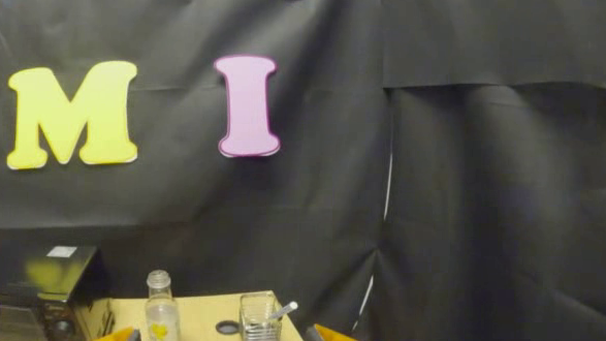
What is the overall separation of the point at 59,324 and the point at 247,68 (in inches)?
30.10

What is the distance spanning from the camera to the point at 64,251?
18.33 inches

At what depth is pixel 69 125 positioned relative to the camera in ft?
2.181

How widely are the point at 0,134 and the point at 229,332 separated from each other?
789 millimetres

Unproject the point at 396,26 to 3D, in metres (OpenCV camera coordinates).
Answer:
(0.305, -0.484, 0.877)

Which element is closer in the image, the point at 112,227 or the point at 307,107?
the point at 112,227

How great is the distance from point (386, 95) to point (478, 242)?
0.548 m

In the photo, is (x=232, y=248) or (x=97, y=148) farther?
(x=232, y=248)

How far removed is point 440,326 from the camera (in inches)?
28.10

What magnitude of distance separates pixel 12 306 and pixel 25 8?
2.844 ft

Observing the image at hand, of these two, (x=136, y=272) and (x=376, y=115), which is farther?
(x=376, y=115)

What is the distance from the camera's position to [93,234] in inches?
27.54

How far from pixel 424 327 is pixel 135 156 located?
915 mm

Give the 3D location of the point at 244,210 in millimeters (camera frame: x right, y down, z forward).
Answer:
(-153, 118, 852)

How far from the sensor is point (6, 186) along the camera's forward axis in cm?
58.7

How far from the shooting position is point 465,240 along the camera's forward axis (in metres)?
0.698

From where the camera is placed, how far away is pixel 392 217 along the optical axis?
960 millimetres

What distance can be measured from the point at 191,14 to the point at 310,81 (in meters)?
0.379

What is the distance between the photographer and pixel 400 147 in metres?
0.934

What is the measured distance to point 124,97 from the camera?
0.717 metres

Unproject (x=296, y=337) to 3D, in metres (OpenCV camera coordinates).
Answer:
(0.005, 0.369, 0.579)
